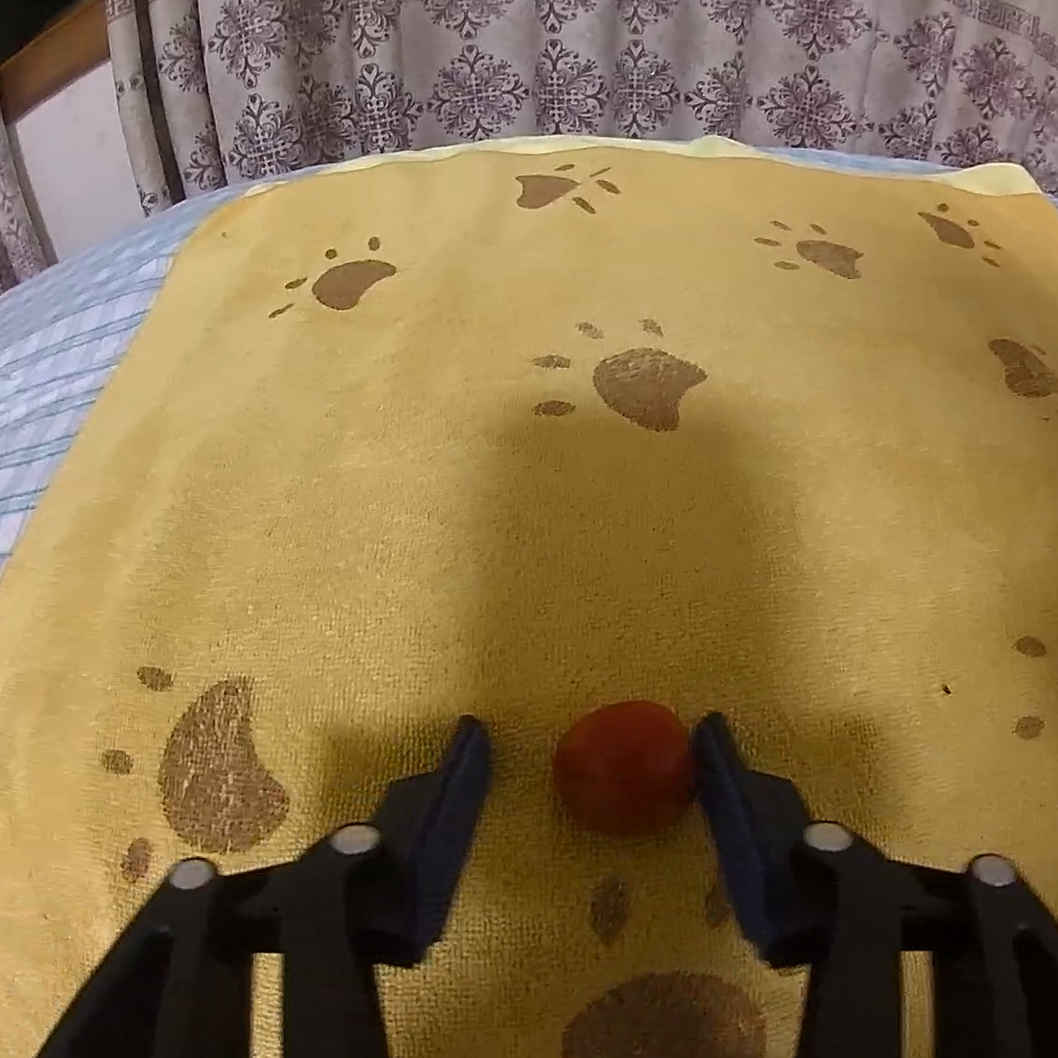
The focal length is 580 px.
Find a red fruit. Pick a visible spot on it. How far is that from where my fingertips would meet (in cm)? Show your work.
Where the fingertips would meet: pixel (590, 732), depth ≈ 13.1 cm
Red fruit: pixel (621, 764), depth ≈ 10.1 cm
Ahead = object depth - fingertip depth = 10.1 - 13.1 = -3.0 cm
Right of the fingertips ≈ 0.6 cm
Down from the fingertips ≈ -0.2 cm
Total distance = √(ahead² + right² + down²) = √((-3.0)² + 0.6² + (-0.2)²) = 3.1 cm
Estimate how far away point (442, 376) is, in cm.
18.3
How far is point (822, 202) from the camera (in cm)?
27.9
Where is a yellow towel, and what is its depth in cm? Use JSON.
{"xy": [522, 439], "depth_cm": 16.7}
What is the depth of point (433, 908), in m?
0.074
